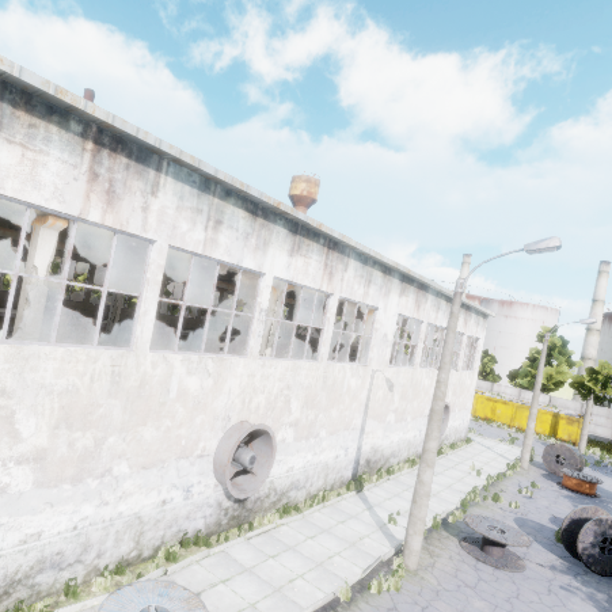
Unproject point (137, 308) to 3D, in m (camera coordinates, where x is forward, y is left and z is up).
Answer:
(9.76, 3.96, -0.07)

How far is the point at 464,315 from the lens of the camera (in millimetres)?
30544

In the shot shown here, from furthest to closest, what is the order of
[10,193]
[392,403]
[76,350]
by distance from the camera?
[392,403], [76,350], [10,193]

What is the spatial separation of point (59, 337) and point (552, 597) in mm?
26583

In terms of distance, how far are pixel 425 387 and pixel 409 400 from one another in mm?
2292

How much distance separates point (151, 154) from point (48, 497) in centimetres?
764

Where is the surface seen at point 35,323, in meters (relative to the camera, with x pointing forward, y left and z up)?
(10.40, 6.93, -0.46)

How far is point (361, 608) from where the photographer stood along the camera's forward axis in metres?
11.0

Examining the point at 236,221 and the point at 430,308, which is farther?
the point at 430,308

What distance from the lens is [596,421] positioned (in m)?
48.9

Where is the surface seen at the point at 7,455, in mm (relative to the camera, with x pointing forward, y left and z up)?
(7615, 5670, -2837)

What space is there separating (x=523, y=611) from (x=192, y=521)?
9.53 metres

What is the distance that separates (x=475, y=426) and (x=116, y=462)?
131 ft

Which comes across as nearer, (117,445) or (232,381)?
(117,445)

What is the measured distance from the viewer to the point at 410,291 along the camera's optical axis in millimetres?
22430

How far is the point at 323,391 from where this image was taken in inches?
662

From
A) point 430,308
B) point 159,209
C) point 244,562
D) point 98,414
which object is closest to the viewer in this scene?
point 98,414

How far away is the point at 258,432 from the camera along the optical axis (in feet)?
44.9

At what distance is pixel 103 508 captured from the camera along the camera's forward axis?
31.1 feet

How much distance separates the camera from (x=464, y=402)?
3352 cm

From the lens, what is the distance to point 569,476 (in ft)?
89.3

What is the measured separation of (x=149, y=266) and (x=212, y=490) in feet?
22.6

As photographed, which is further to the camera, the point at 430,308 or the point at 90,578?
the point at 430,308
